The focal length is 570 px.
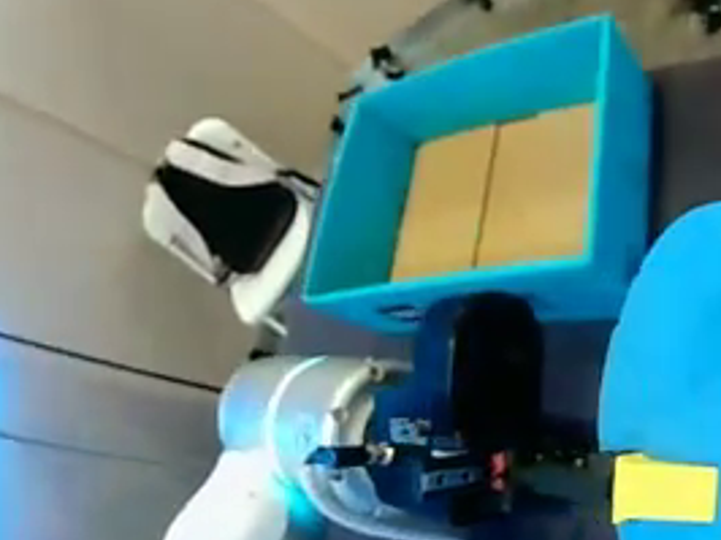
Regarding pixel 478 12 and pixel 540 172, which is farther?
pixel 478 12

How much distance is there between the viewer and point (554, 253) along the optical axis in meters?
0.620

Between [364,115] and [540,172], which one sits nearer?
[540,172]

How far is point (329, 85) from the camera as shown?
2.518 meters

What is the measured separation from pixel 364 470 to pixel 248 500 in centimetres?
8.8

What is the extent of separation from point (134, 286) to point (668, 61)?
6.081 ft

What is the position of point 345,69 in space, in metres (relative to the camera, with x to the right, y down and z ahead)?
(-0.133, -0.922, 2.577)

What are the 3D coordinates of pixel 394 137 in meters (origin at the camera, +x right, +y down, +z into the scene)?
(0.039, -0.193, 0.829)

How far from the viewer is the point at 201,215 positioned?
1.753 m

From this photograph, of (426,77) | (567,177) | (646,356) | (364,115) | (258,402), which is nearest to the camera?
(646,356)

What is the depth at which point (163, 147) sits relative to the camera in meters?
1.957

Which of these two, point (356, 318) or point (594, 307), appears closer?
point (594, 307)

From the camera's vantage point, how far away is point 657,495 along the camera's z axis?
0.178m

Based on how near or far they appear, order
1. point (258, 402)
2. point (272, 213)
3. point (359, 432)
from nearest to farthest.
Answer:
point (359, 432)
point (258, 402)
point (272, 213)

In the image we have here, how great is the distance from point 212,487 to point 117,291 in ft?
5.427

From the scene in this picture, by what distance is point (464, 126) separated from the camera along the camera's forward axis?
793 millimetres

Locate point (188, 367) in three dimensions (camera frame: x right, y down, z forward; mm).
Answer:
(-649, 312, 2026)

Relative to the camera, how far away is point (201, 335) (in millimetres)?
2079

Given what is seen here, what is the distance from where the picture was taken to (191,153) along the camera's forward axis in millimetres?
1690

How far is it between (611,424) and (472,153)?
23.72 inches

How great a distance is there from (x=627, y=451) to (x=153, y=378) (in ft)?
6.383

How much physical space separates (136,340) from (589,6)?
1.948 m

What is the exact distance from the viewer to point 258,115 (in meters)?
2.249
